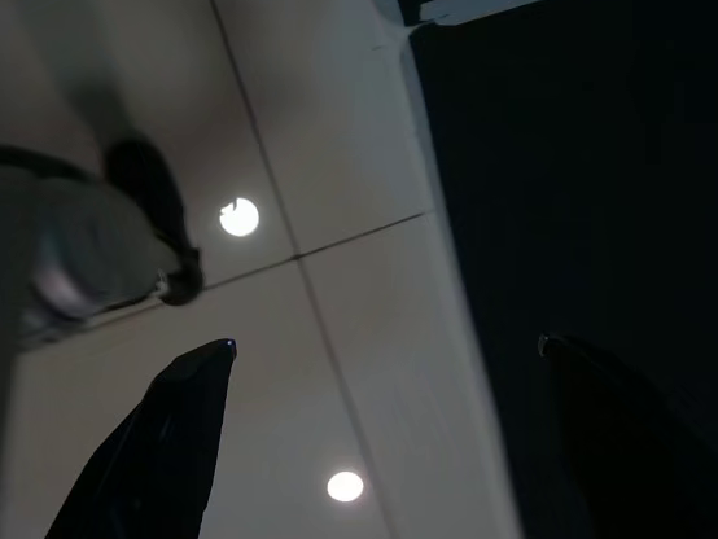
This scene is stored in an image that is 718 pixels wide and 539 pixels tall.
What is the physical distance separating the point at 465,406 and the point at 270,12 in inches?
20.79

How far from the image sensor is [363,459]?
2.238ft

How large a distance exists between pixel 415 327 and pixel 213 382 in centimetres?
57.2

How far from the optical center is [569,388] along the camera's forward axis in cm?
9.7

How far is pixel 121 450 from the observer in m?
0.07

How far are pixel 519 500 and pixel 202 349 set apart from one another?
0.74m

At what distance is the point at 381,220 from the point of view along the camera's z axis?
61.7cm

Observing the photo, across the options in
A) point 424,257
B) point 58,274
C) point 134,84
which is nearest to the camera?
point 58,274

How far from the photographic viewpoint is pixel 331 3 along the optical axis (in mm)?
543

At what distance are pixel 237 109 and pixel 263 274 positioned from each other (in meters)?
0.18

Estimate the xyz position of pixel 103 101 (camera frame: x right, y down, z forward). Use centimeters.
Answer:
(-25.7, -16.8, 51.5)

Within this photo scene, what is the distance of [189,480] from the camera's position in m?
0.08

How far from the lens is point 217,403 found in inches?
3.92

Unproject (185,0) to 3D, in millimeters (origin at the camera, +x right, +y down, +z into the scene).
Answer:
(-172, -267, 511)

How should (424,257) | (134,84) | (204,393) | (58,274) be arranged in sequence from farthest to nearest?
(424,257) → (134,84) → (58,274) → (204,393)

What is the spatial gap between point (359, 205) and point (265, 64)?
183mm

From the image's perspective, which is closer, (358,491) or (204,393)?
(204,393)

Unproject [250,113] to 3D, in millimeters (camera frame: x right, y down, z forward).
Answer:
(-115, -165, 549)

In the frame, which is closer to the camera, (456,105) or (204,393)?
(204,393)

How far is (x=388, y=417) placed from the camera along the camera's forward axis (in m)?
0.68

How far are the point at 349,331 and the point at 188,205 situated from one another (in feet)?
0.78

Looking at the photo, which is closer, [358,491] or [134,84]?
[134,84]

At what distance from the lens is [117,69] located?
51.2cm
